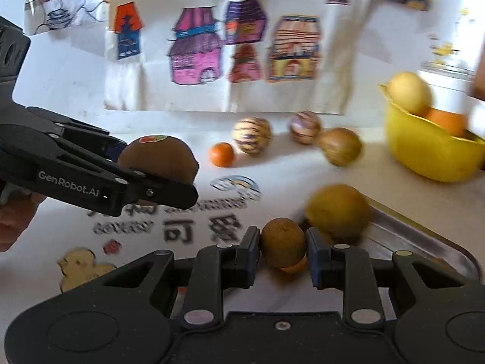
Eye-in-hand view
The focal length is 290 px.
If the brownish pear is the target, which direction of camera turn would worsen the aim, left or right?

Left

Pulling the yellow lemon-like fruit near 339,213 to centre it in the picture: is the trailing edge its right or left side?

Right

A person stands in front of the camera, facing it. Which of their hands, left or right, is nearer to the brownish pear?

Left

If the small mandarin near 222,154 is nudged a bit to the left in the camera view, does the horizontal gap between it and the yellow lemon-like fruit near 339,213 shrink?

No

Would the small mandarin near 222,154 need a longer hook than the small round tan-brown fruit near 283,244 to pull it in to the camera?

Yes

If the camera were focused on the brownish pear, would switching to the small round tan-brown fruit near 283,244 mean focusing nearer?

Yes

